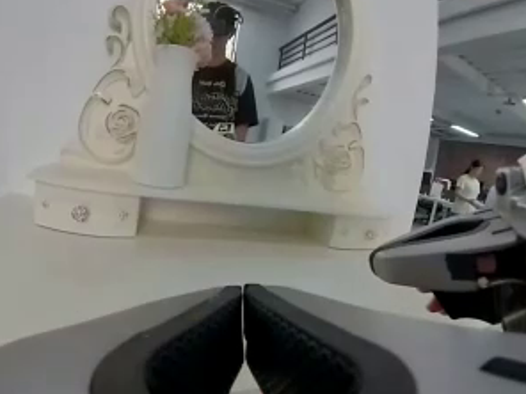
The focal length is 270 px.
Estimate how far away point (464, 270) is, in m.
0.137
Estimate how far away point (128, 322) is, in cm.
7.4
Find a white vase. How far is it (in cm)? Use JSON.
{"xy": [160, 114], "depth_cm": 42.7}
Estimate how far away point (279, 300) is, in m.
0.091
